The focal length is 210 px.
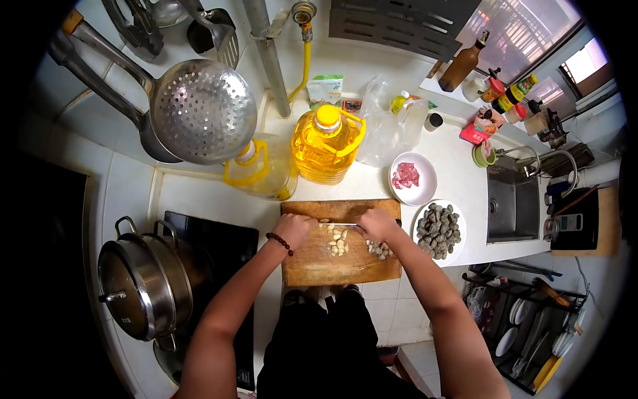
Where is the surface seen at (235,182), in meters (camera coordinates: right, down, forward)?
(-0.163, -0.022, 0.352)

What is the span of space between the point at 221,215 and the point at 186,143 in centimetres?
49.8

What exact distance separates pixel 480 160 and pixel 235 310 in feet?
3.22

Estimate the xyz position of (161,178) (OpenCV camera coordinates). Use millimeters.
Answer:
(-678, -68, 650)

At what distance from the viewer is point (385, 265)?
0.62 m

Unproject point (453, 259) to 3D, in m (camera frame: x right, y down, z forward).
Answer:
(0.484, 0.241, 0.626)

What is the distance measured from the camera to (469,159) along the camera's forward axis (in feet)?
2.30

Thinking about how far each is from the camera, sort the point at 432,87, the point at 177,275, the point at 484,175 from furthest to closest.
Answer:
the point at 484,175, the point at 432,87, the point at 177,275

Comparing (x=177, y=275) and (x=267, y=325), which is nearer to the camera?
(x=177, y=275)

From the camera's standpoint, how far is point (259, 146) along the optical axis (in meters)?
0.37

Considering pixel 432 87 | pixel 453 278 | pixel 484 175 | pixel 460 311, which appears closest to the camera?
pixel 460 311

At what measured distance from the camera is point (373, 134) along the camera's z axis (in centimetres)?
55.3

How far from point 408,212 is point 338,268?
0.30 meters

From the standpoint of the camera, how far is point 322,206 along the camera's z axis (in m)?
0.65

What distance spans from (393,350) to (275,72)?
1.90 meters

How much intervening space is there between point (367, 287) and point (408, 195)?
1.02m

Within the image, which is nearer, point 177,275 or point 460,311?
point 460,311

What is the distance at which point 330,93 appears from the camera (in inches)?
24.37

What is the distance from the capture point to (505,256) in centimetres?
62.7

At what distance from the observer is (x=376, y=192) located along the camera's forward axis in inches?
26.48

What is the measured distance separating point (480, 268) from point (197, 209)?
2.02 metres

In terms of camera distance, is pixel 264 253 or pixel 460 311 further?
pixel 264 253

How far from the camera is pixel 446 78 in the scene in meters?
0.53
